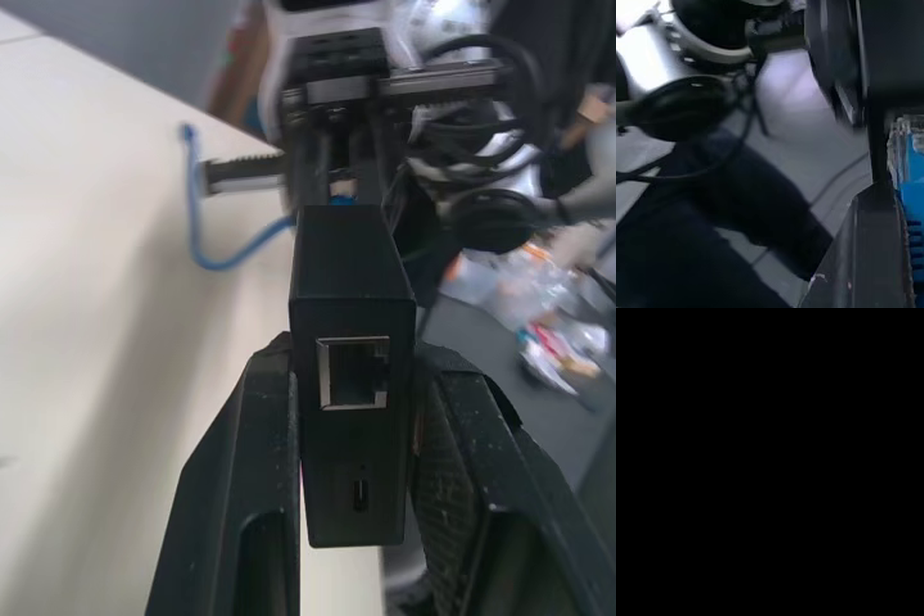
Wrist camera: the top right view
depth of the spot at pixel (760, 40)
18.7 cm.
Quick one: the spot at pixel (720, 115) nearer the lens than the spot at pixel (917, 156)? (Y/N)
N.
Which sits closer to the camera, the spot at pixel (891, 53) or the spot at pixel (643, 103), in this frame?
The spot at pixel (891, 53).
How far does the spot at pixel (710, 110) lie from the point of view of this shot?
32.6 cm.
